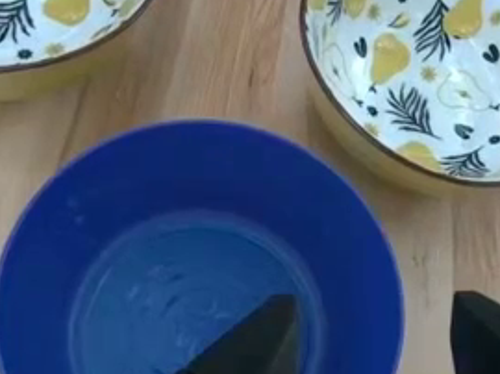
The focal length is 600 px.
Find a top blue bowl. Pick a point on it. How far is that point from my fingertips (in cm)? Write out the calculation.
Where the fingertips would meet: pixel (382, 323), depth ~ 11.0 cm
Top blue bowl: pixel (197, 221), depth ~ 22.8 cm
Ahead = object depth - fingertip depth = 22.8 - 11.0 = 11.8 cm
Right of the fingertips ~ -5.9 cm
Down from the fingertips ~ -1.8 cm
Straight-line distance = sqrt(ahead**2 + right**2 + down**2) = sqrt(11.8**2 + (-5.9)**2 + (-1.8)**2) = 13.3 cm
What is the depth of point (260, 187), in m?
0.22
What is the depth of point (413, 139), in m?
0.27
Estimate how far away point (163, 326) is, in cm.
21.3
